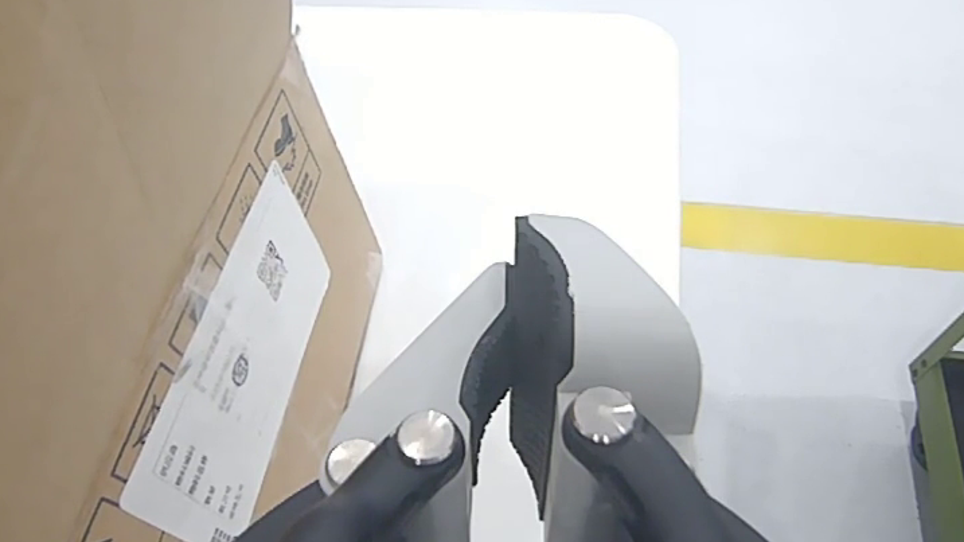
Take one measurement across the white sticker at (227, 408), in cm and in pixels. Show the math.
True size ≈ 12.6 cm
Endpoints: (173, 534), (308, 224)
Apparent size = sqrt((308 - 173)^2 + (534 - 224)^2) = 338 px
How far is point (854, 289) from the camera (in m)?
1.049
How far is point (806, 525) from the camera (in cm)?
85.9
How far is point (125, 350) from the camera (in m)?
0.159
